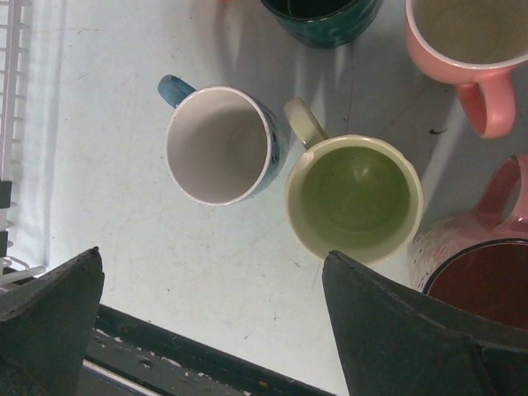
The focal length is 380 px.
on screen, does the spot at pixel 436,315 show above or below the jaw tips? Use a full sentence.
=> The spot at pixel 436,315 appears below the jaw tips in the photo.
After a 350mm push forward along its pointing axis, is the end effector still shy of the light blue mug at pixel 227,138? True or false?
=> False.
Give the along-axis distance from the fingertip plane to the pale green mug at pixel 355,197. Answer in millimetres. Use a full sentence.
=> Along the tool axis, the pale green mug at pixel 355,197 sits beyond the tool tip by 135mm.
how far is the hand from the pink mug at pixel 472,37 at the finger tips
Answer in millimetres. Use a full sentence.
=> The distance separating the pink mug at pixel 472,37 from the fingertips is 274mm.
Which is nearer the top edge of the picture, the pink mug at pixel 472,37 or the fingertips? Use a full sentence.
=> The pink mug at pixel 472,37 is closer to the top edge than the fingertips.
